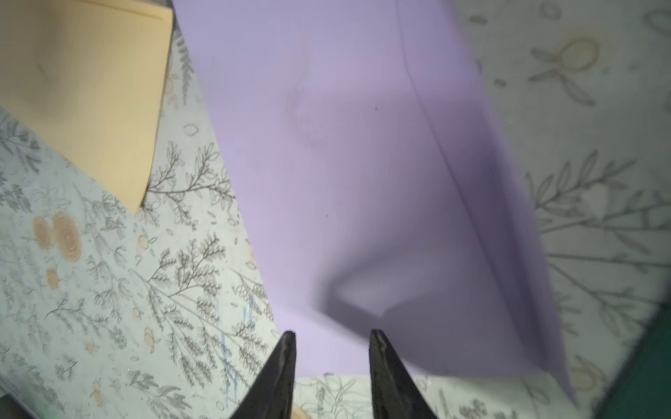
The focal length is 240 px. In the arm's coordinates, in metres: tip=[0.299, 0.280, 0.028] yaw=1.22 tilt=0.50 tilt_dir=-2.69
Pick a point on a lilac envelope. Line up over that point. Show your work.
Lilac envelope: at (390, 223)
Where the gripper would land: (345, 323)
Error right in the image ≈ 0.020 m
Error up in the image ≈ 0.045 m
Image right, in the arm's axes = (cos(yaw), sin(yaw)) = (cos(1.22), sin(1.22)) = (0.344, 0.939)
Image up, in the arm's axes = (-sin(yaw), cos(yaw)) = (-0.939, 0.344)
Move = error right * image right + error up * image up = 0.020 * (0.344, 0.939) + 0.045 * (-0.939, 0.344) = (-0.035, 0.034) m
New position = tip + move = (0.299, 0.280) + (-0.035, 0.034) = (0.264, 0.314) m
Length of the move = sqrt((-0.035)^2 + 0.034^2) = 0.049 m
Lined up before the move (within 0.02 m)? 0.049 >= 0.02, so no
